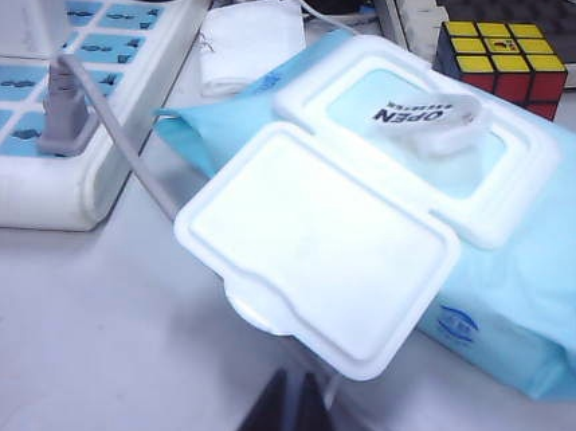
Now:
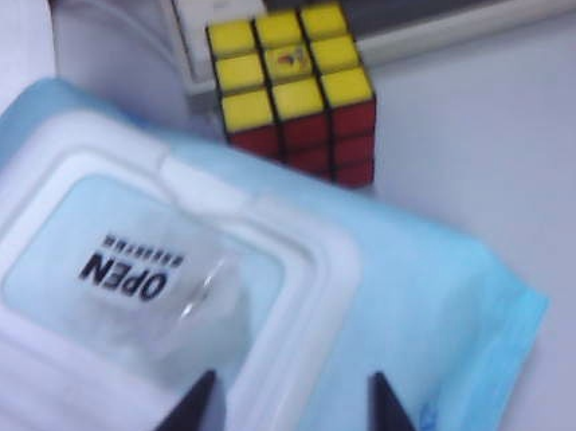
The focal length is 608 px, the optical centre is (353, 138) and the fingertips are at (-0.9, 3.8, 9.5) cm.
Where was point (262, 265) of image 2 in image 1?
[489, 138]
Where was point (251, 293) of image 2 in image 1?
[482, 152]
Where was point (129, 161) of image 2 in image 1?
[406, 65]
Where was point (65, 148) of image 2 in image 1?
[366, 51]
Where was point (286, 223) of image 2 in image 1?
[510, 118]
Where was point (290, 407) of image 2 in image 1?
[514, 209]
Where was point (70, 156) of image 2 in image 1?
[369, 56]
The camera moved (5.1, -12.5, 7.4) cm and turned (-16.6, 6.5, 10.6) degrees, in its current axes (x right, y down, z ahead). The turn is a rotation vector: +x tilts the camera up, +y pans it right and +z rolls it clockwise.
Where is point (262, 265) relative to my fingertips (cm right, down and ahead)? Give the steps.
In image 1: (489, 138)
Lens distortion: small
Without the rotation = (489, 138) rotated by (16.6, -6.5, -10.6) degrees = (404, -61)
Disparity in y = -61 - 265 = -326 px
Pixels from centre = -61 - 138 = -199 px
Depth = (focal length · move down - pixels from centre · move ahead) / disparity = (608 · (-12.5) - (-199) · 7.4) / (-326) = (-7600 - (-1472.6)) / (-326) = -6127.4 / (-326) = 18.8 cm
Right of the camera = (x - centre x) · depth / focal length = (262 - 353) · 18.8 / 608 = -2.8 cm
Down from the camera = (y - centre y) · depth / focal length = (265 - 138) · 18.8 / 608 = 3.9 cm
From the fingertips = (right, down, depth) - fingertips = (-2.8, 3.9, 18.8) - (-0.9, 3.8, 9.5) = (-1.9, 0.1, 9.3) cm
If I closed now, would that point be between the fingertips? no
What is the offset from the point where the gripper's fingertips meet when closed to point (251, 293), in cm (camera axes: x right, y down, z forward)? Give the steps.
In image 1: (482, 152)
Lens distortion: small
Without the rotation = (482, 152) rotated by (16.6, -6.5, -10.6) degrees = (399, -45)
Disparity in y = -45 - 293 = -338 px
Pixels from centre = -45 - 138 = -183 px
Depth = (focal length · move down - pixels from centre · move ahead) / disparity = (608 · (-12.5) - (-183) · 7.4) / (-338) = (-7600 - (-1354.2)) / (-338) = -6245.8 / (-338) = 18.5 cm
Right of the camera = (x - centre x) · depth / focal length = (251 - 353) · 18.5 / 608 = -3.1 cm
Down from the camera = (y - centre y) · depth / focal length = (293 - 138) · 18.5 / 608 = 4.7 cm
From the fingertips = (right, down, depth) - fingertips = (-3.1, 4.7, 18.5) - (-0.9, 3.8, 9.5) = (-2.2, 0.9, 9.0) cm
If I closed now, would that point be between the fingertips? no
